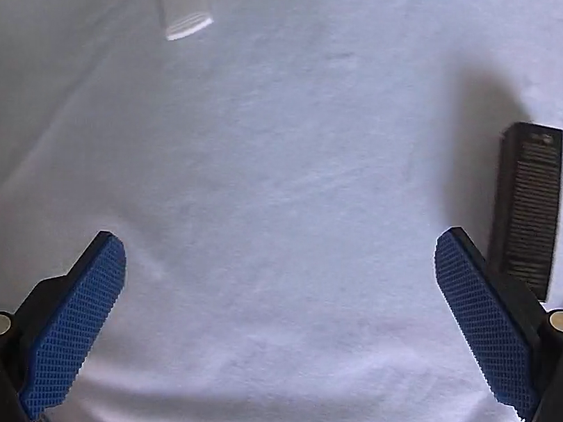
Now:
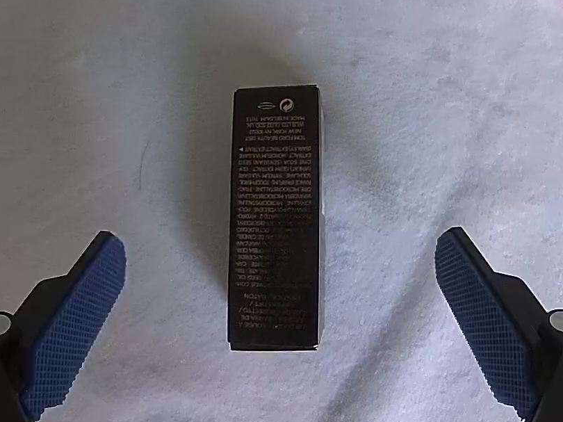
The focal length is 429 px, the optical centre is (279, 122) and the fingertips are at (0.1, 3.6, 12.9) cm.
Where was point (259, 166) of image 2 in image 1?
[530, 175]
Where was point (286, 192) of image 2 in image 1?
[544, 195]
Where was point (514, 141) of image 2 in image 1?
out of view
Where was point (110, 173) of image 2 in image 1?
[380, 162]
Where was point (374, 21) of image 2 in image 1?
out of view
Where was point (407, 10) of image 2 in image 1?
out of view
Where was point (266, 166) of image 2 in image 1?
[534, 176]
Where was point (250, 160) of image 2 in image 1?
[525, 170]
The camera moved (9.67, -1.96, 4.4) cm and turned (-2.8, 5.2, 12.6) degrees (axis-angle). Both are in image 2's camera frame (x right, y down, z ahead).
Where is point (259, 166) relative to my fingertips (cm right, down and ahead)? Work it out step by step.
Same point in image 1: (530, 175)
Lens distortion: too large to triangulate
Estimated depth ≈ 12.1 cm
Right of the camera = (x - centre x) × depth / focal length = (259 - 279) × 12.1 / 429 = -0.6 cm
Down from the camera = (y - centre y) × depth / focal length = (166 - 122) × 12.1 / 429 = 1.2 cm
Offset = (right, down, depth) - fingertips = (-0.6, 1.2, 12.1) - (0.1, 3.6, 12.9) = (-0.7, -2.4, -0.8) cm
Between the fingers? no
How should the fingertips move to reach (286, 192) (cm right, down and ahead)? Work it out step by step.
Same point in image 1: (544, 195)
Lens distortion: too large to triangulate
Estimated depth ≈ 11.8 cm
Right of the camera = (x - centre x) × depth / focal length = (286 - 279) × 11.8 / 429 = 0.2 cm
Down from the camera = (y - centre y) × depth / focal length = (192 - 122) × 11.8 / 429 = 1.9 cm
Offset = (right, down, depth) - fingertips = (0.2, 1.9, 11.8) - (0.1, 3.6, 12.9) = (0.1, -1.7, -1.1) cm
Between the fingers? no
